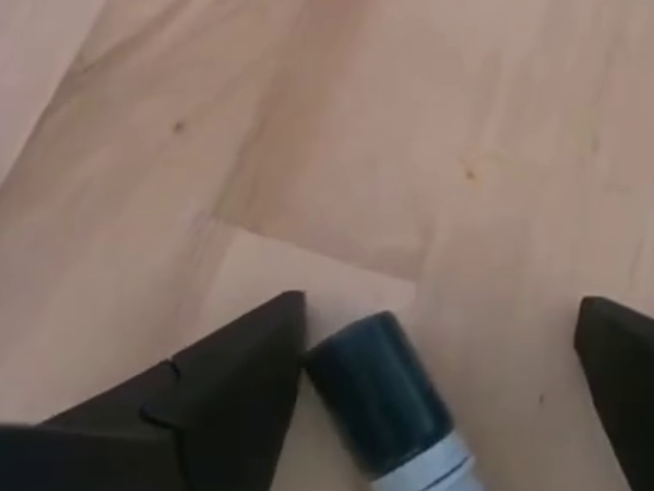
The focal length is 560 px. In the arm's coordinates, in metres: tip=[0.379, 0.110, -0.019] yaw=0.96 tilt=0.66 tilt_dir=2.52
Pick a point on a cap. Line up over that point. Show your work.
Cap: at (363, 349)
Where the gripper would land: (454, 314)
Error right in the image ≈ -0.017 m
Error up in the image ≈ -0.008 m
Image right, in the arm's axes = (cos(yaw), sin(yaw)) = (cos(0.96), sin(0.96)) = (0.574, 0.819)
Image up, in the arm's axes = (-sin(yaw), cos(yaw)) = (-0.819, 0.574)
Move = error right × image right + error up × image up = -0.017 × (0.574, 0.819) + (-0.008) × (-0.819, 0.574) = (-0.003, -0.019) m
New position = tip + move = (0.379, 0.110) + (-0.003, -0.019) = (0.376, 0.091) m
Length of the move = √((-0.003)² + (-0.019)²) = 0.019 m
Lined up already (within 0.02 m)? 0.019 < 0.02, so yes
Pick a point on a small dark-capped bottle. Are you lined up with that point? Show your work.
Small dark-capped bottle: at (379, 389)
Where the gripper would land: (454, 314)
Error right in the image ≈ -0.015 m
Error up in the image ≈ -0.014 m
Image right, in the arm's axes = (cos(yaw), sin(yaw)) = (cos(0.96), sin(0.96)) = (0.574, 0.819)
Image up, in the arm's axes = (-sin(yaw), cos(yaw)) = (-0.819, 0.574)
Move = error right × image right + error up × image up = -0.015 × (0.574, 0.819) + (-0.014) × (-0.819, 0.574) = (0.003, -0.020) m
New position = tip + move = (0.379, 0.110) + (0.003, -0.020) = (0.382, 0.090) m
Length of the move = √(0.003² + (-0.020)²) = 0.02022 m
Lined up (within 0.02 m)? 0.02022 ≥ 0.02, so no
